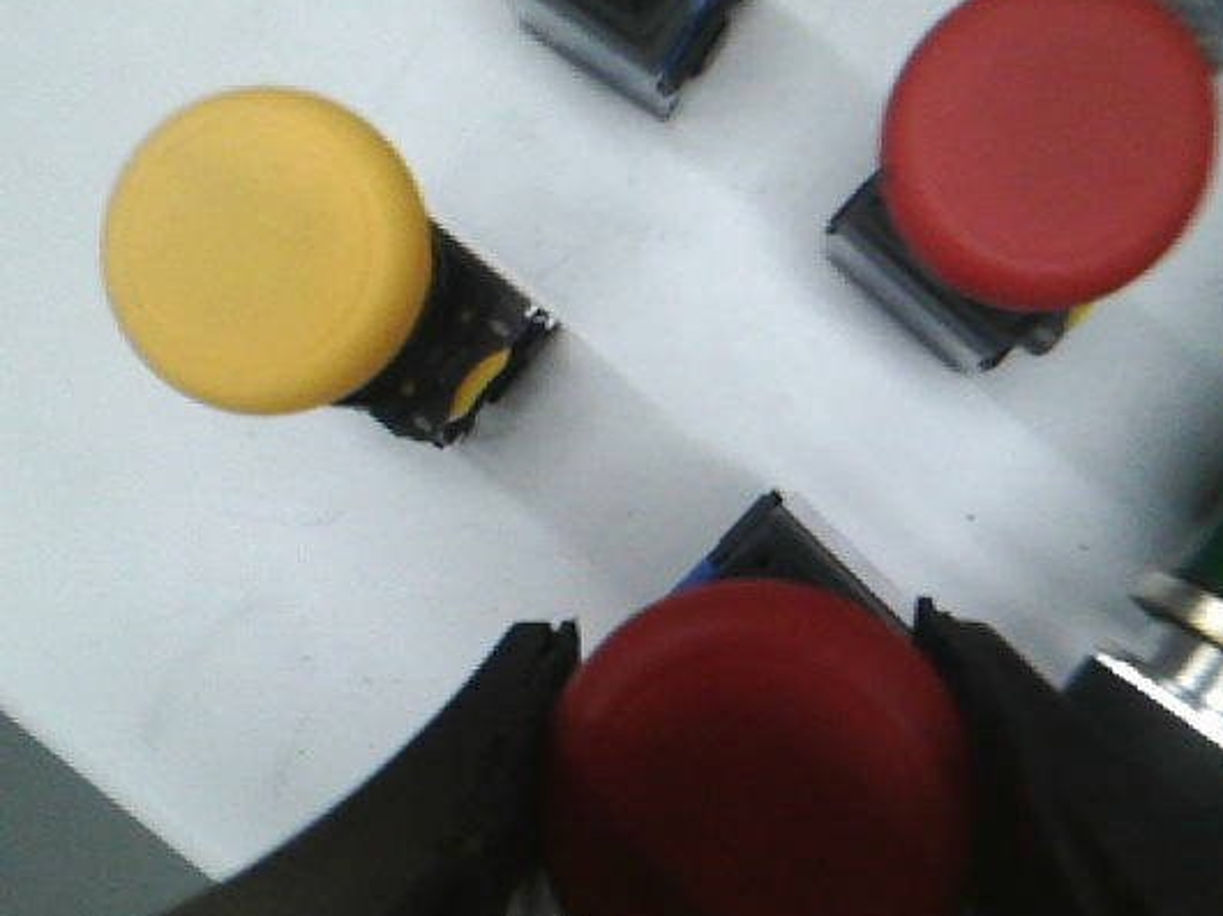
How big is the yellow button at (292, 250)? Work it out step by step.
Actual size ≈ 3.7 cm
Opposite edges: (104, 250), (430, 250)
Apparent size = 430 - 104 = 326 px
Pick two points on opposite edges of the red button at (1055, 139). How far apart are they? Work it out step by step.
Actual size ≈ 3.7 cm
Opposite edges: (882, 139), (1214, 139)
Apparent size = 1214 - 882 = 332 px
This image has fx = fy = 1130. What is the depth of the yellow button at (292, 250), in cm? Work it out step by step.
Distance from the camera = focal length * actual size / apparent size = 1130 * 3.7 / 326 = 12.8 cm
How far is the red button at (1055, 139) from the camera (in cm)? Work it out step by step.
Distance from the camera = focal length * actual size / apparent size = 1130 * 3.7 / 332 = 12.6 cm
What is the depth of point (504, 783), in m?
0.087
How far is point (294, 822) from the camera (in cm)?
20.6
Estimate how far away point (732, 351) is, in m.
0.205
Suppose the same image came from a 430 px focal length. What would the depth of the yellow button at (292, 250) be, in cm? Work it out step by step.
Distance from the camera = focal length * actual size / apparent size = 430 * 3.7 / 326 = 4.9 cm
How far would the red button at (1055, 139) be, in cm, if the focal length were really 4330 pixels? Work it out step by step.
Distance from the camera = focal length * actual size / apparent size = 4330 * 3.7 / 332 = 48.3 cm
